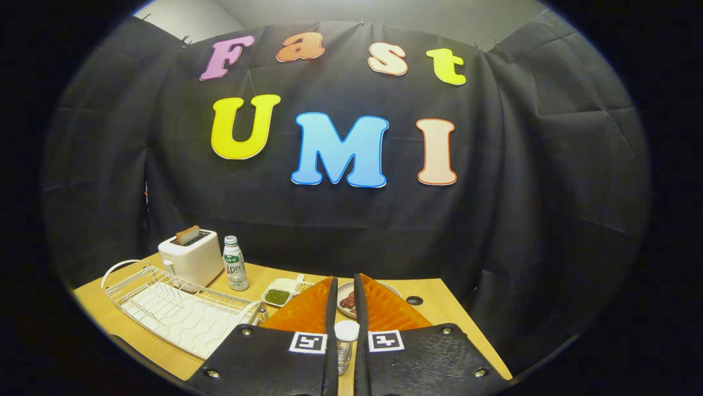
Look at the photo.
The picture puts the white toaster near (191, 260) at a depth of 41.4 centimeters.
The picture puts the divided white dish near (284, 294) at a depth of 52.0 centimeters.
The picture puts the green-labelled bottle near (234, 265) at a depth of 48.7 centimeters.
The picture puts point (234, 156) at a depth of 71.0 centimeters.
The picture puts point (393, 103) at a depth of 72.5 centimeters.
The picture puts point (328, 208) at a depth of 75.4 centimeters.
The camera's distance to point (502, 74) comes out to 61.6 centimeters.
